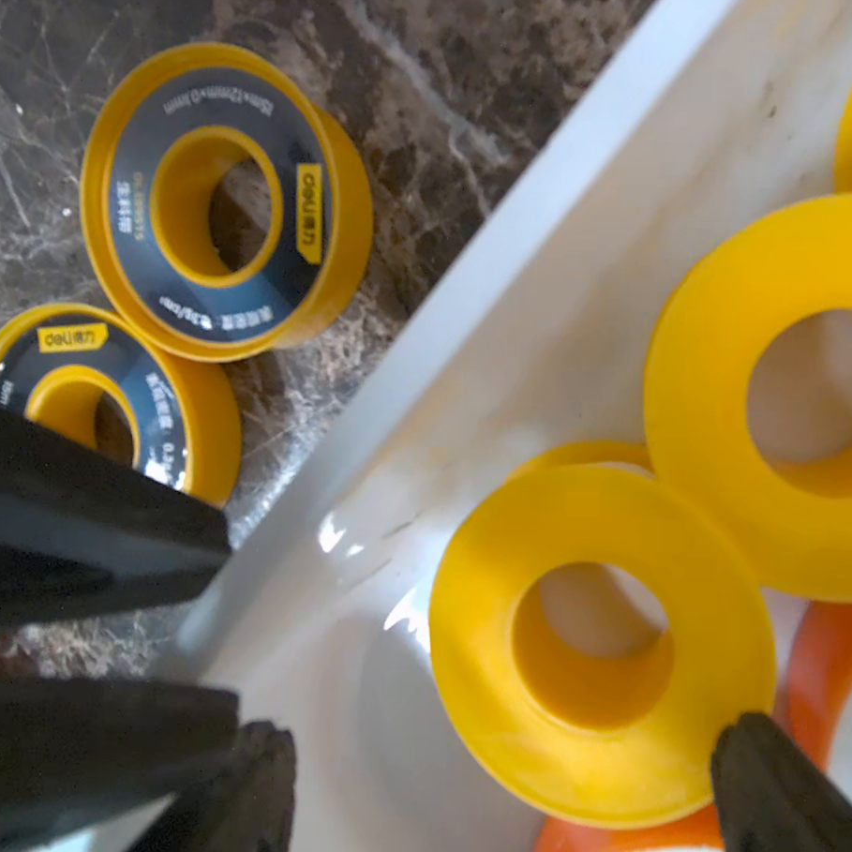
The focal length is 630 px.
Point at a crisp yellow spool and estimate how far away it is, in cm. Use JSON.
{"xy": [591, 732], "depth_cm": 10.5}
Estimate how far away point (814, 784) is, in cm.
7.7
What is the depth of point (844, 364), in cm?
11.7
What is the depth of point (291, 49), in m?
0.135
